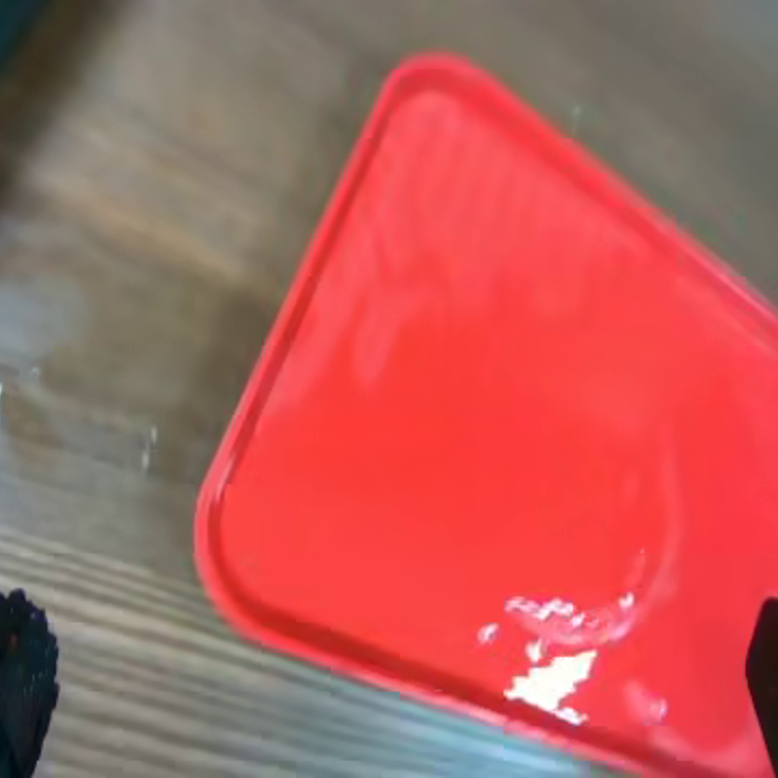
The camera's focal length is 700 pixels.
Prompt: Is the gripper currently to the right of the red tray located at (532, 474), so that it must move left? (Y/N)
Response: N

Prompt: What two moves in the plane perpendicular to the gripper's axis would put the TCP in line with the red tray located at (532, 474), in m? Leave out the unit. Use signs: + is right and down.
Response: (0.067, 0.124)

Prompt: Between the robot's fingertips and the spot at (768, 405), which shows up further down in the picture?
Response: the robot's fingertips

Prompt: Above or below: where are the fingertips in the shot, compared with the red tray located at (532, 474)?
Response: below

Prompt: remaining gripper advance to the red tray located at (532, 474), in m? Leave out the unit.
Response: 0.233

